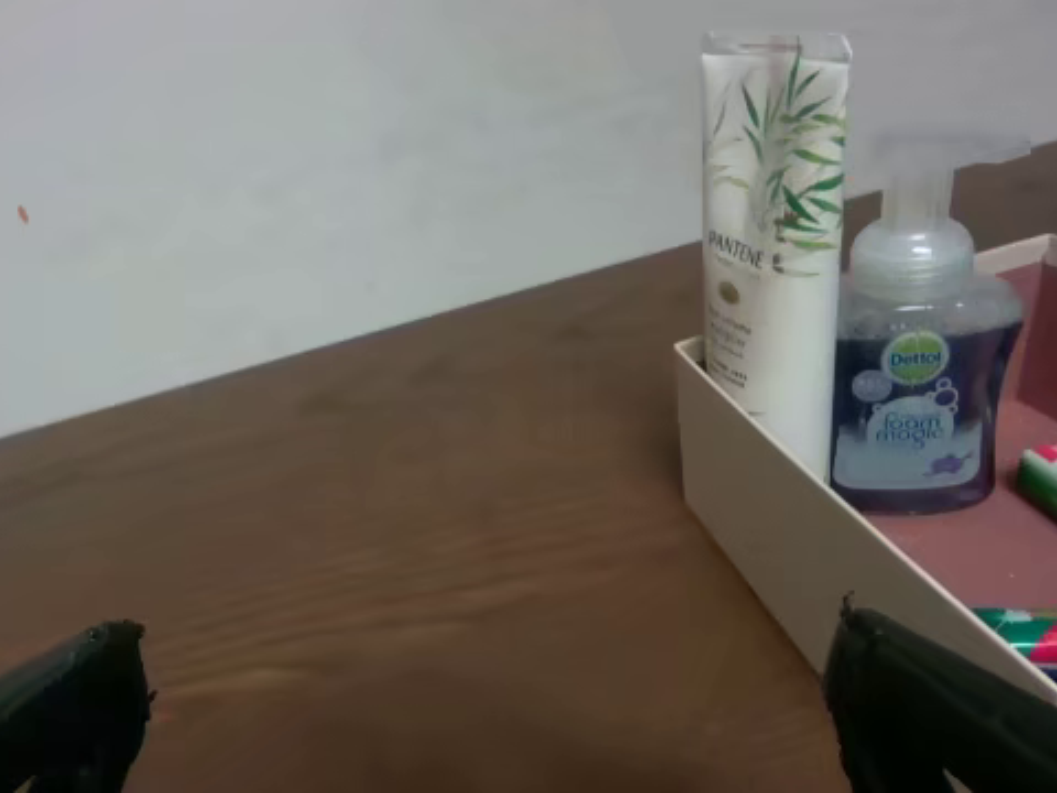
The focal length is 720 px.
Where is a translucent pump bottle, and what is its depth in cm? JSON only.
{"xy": [930, 316], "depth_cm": 27.0}
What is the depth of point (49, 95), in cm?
48.7
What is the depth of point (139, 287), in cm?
55.8
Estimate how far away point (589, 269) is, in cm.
63.3
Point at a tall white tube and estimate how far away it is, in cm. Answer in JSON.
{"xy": [771, 75], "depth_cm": 22.6}
